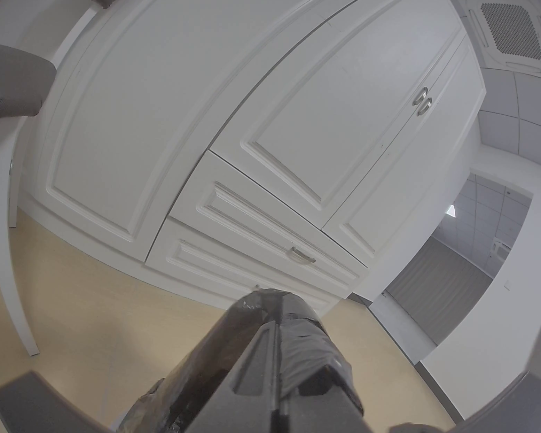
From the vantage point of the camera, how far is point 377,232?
0.647 m

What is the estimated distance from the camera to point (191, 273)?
0.497m

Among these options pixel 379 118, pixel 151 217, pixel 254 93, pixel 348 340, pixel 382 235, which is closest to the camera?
pixel 254 93

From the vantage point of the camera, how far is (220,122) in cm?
36.6

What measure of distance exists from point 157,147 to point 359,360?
4.467 feet

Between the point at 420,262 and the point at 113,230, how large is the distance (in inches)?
208.32

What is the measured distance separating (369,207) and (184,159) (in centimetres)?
58.2

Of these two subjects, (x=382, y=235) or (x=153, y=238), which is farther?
(x=382, y=235)

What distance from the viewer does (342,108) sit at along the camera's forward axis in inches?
16.33

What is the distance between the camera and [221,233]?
1.515 ft

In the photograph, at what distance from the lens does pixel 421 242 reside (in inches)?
69.87

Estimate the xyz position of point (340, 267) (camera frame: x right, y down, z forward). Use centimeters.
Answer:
(26.8, 19.2, 64.2)

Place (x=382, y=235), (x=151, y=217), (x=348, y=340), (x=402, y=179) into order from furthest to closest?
(x=348, y=340), (x=382, y=235), (x=402, y=179), (x=151, y=217)

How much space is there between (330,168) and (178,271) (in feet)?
1.724

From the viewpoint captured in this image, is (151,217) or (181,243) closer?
(151,217)

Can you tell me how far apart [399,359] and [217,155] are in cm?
206.7

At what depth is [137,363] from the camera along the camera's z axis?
0.890 feet

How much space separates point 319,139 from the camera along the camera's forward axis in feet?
1.435

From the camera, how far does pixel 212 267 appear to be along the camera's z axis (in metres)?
0.509

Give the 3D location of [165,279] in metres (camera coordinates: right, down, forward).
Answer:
(-0.329, 0.189, 0.493)

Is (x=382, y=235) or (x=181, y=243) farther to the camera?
(x=382, y=235)

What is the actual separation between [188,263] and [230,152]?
329mm

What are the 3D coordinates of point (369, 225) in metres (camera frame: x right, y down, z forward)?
(0.367, 0.030, 0.617)
